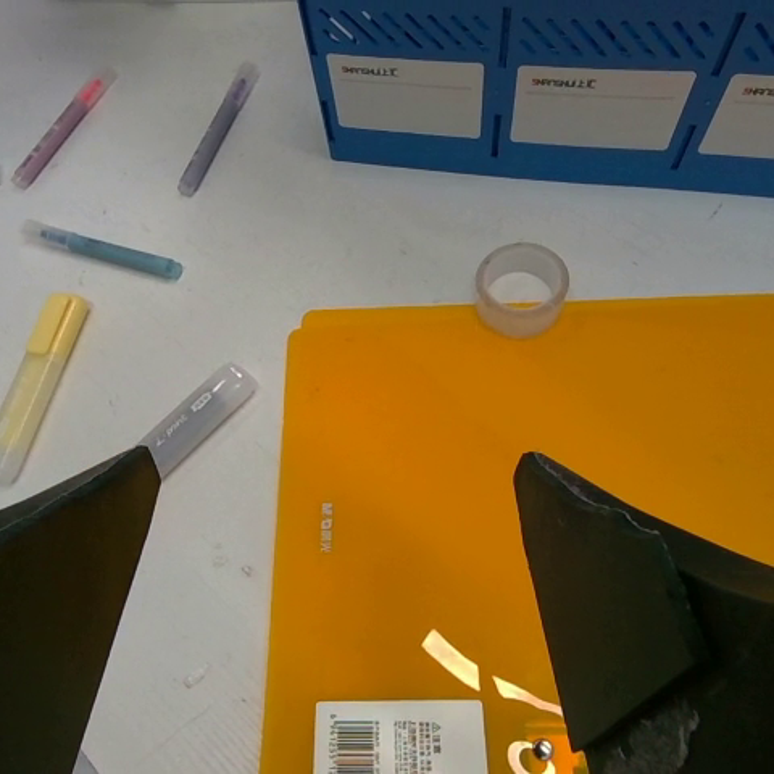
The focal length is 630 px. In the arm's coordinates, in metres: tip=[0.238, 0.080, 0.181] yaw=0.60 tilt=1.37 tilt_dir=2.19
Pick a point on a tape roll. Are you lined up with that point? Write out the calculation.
Tape roll: at (516, 258)
Going straight down, the gripper lands at: (383, 593)
Gap right in the picture ≈ 0.078 m
Gap up in the picture ≈ 0.179 m
Picture right, in the arm's axes = (cos(yaw), sin(yaw)) = (cos(0.60), sin(0.60)) = (0.825, 0.565)
Picture up, in the arm's axes = (-sin(yaw), cos(yaw)) = (-0.565, 0.825)
Move = gap right × picture right + gap up × picture up = 0.078 × (0.825, 0.565) + 0.179 × (-0.565, 0.825) = (-0.037, 0.192) m
New position = tip + move = (0.238, 0.080) + (-0.037, 0.192) = (0.201, 0.272) m
Length of the move = √((-0.037)² + 0.192²) = 0.196 m
Lined up (within 0.02 m)? 0.196 ≥ 0.02, so no
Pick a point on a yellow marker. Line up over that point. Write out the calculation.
Yellow marker: at (65, 313)
Going straight down, the gripper lands at: (383, 593)
Gap right in the picture ≈ -0.188 m
Gap up in the picture ≈ 0.160 m
Picture right, in the arm's axes = (cos(yaw), sin(yaw)) = (cos(0.60), sin(0.60)) = (0.825, 0.565)
Picture up, in the arm's axes = (-sin(yaw), cos(yaw)) = (-0.565, 0.825)
Move = gap right × picture right + gap up × picture up = -0.188 × (0.825, 0.565) + 0.160 × (-0.565, 0.825) = (-0.245, 0.026) m
New position = tip + move = (0.238, 0.080) + (-0.245, 0.026) = (-0.007, 0.106) m
Length of the move = √((-0.245)² + 0.026²) = 0.246 m
Lined up before the move (within 0.02 m)? 0.246 ≥ 0.02, so no
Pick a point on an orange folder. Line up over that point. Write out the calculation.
Orange folder: at (721, 415)
Going straight down, the gripper lands at: (383, 593)
Gap right in the picture ≈ 0.170 m
Gap up in the picture ≈ 0.082 m
Picture right, in the arm's axes = (cos(yaw), sin(yaw)) = (cos(0.60), sin(0.60)) = (0.825, 0.565)
Picture up, in the arm's axes = (-sin(yaw), cos(yaw)) = (-0.565, 0.825)
Move = gap right × picture right + gap up × picture up = 0.170 × (0.825, 0.565) + 0.082 × (-0.565, 0.825) = (0.094, 0.164) m
New position = tip + move = (0.238, 0.080) + (0.094, 0.164) = (0.332, 0.244) m
Length of the move = √(0.094² + 0.164²) = 0.189 m
Lined up before the move (within 0.02 m)? 0.189 ≥ 0.02, so no
